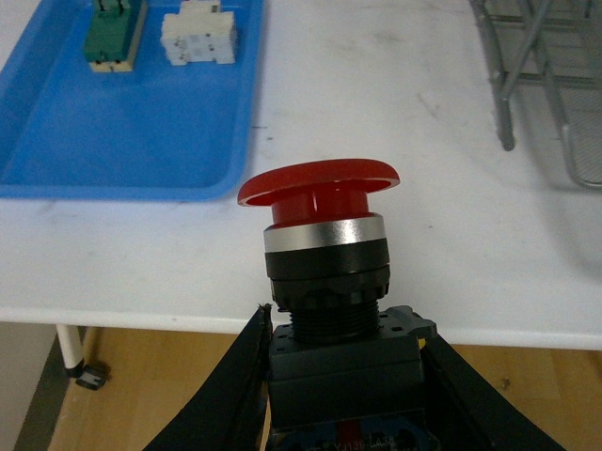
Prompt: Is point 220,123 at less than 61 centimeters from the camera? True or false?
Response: true

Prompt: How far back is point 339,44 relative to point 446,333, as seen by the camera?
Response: 14.7 centimeters

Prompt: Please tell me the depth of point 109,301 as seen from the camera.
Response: 31.4 centimeters

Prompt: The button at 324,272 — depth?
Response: 7.9 centimeters

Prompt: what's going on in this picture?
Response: a dark gripper is holding a red mushroom-topped push button above a white table with a blue tray and a grey wire rack on it.

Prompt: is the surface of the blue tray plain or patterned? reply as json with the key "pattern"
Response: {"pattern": "plain"}

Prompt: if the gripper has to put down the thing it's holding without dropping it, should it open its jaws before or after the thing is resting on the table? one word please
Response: after

